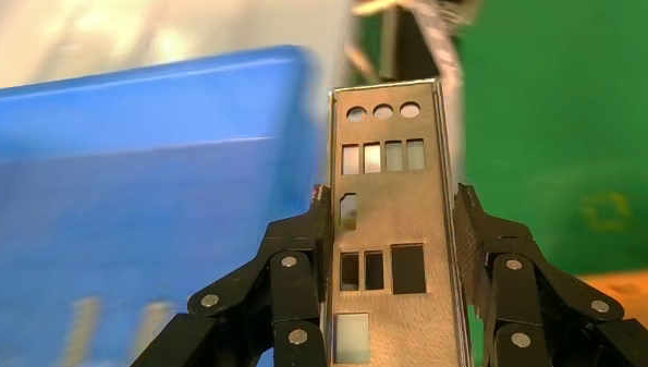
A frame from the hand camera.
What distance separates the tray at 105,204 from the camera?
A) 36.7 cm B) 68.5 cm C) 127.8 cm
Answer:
A)
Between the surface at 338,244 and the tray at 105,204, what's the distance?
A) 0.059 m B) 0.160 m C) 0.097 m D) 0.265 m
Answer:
D)
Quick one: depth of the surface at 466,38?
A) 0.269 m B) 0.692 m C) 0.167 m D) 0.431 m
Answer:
B)
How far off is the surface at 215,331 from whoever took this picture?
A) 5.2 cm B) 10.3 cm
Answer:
B)
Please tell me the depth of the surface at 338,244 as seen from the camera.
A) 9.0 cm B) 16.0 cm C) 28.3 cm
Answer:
B)
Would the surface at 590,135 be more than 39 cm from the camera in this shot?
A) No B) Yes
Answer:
B)
